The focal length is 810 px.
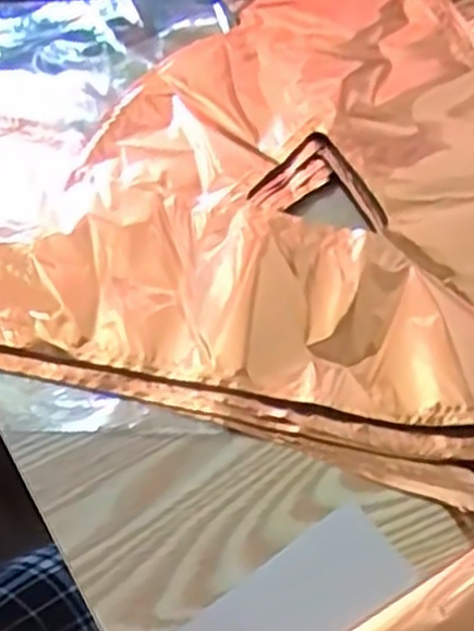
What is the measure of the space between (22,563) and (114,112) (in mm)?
306

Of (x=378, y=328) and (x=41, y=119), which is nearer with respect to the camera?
(x=378, y=328)

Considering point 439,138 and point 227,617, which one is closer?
point 227,617

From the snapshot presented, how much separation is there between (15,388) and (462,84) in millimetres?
323

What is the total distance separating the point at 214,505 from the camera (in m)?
0.351

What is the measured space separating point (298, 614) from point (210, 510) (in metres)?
0.057

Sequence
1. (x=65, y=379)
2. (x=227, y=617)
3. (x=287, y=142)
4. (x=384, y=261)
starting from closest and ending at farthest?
(x=227, y=617) → (x=65, y=379) → (x=384, y=261) → (x=287, y=142)

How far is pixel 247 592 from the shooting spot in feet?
1.079

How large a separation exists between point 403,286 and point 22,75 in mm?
259

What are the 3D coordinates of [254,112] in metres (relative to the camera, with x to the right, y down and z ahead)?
(0.010, -0.113, 0.467)

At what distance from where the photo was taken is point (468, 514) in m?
0.355

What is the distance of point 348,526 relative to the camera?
0.349 m

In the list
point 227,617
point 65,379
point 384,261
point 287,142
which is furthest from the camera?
point 287,142

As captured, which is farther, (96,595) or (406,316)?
(406,316)

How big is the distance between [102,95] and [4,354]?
0.189 meters

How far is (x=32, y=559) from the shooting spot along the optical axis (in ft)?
1.811

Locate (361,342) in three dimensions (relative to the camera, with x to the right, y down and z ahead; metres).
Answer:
(0.060, 0.014, 0.394)

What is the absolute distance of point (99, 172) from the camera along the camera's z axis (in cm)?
44.8

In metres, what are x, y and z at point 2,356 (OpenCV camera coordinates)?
(-0.111, 0.020, 0.385)

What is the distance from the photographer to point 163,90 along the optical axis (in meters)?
0.473

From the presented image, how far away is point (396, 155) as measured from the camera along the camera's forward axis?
464mm

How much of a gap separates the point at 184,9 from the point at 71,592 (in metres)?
0.382

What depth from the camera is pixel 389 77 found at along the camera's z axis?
502mm
